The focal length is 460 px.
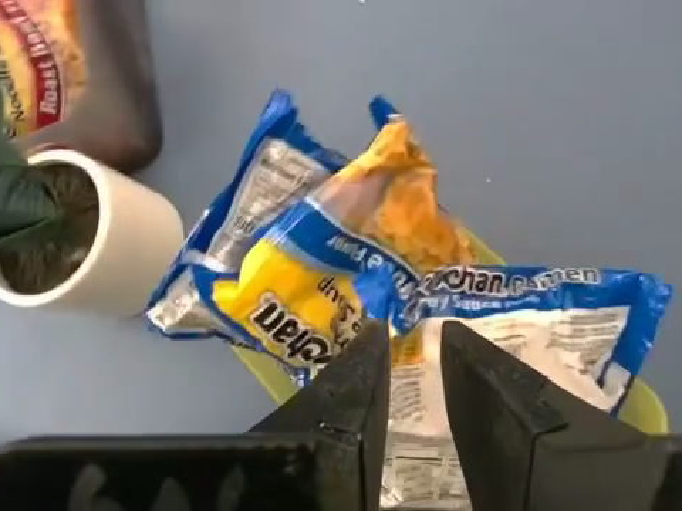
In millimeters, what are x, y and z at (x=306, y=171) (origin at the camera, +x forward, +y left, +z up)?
(191, 14, 35)

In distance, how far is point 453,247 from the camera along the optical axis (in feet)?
0.64

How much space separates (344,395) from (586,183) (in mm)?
260

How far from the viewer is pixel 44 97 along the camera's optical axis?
321mm

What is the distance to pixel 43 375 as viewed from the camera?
0.36 metres

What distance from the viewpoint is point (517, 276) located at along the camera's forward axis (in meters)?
0.17

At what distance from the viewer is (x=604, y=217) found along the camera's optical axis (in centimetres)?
26.4

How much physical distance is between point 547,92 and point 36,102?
1.114 ft

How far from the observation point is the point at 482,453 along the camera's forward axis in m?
0.07

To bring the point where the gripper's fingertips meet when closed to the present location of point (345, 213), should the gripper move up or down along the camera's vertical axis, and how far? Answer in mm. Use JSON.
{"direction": "up", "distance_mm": 36}

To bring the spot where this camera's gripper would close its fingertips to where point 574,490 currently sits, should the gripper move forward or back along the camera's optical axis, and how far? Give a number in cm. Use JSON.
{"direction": "back", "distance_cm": 6.2}

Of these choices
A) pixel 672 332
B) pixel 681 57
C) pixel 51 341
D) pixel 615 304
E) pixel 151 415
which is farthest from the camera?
pixel 51 341

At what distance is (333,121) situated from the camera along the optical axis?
0.33 metres

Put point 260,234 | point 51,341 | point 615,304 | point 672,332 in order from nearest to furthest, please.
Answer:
point 615,304 → point 260,234 → point 672,332 → point 51,341

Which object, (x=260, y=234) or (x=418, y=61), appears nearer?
(x=260, y=234)

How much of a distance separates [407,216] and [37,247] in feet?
0.78

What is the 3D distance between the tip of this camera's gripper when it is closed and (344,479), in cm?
6.7

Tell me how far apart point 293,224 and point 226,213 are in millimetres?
33

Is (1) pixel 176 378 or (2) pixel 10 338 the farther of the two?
(2) pixel 10 338

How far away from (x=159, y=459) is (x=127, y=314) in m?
0.33

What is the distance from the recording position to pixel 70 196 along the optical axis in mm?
297

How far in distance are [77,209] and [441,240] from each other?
0.754ft

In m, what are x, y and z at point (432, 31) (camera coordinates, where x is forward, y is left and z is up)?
(0.322, -0.065, 0.158)

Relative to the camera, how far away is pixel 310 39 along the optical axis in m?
0.35

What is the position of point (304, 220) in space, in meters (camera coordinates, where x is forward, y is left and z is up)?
(0.172, 0.013, 0.013)

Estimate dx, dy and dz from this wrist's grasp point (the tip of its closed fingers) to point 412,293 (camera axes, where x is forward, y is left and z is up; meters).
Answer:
(0.068, -0.010, 0.006)

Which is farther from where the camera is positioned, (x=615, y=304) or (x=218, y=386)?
(x=218, y=386)
